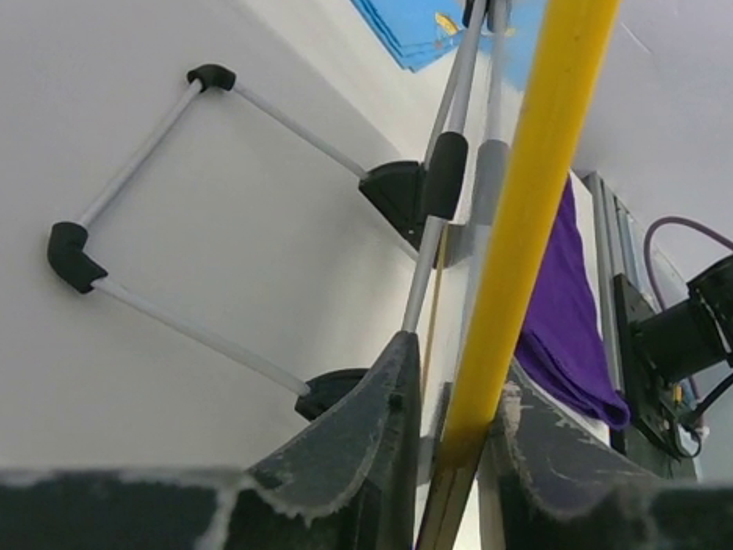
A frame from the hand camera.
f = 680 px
the spot at pixel (653, 60) observed depth (cm) = 72.9
viewer distance to the spot at pixel (710, 475) (cm) = 58.3
the spot at pixel (163, 188) depth value (cm) = 28.8
the spot at pixel (124, 61) z-depth (cm) = 30.8
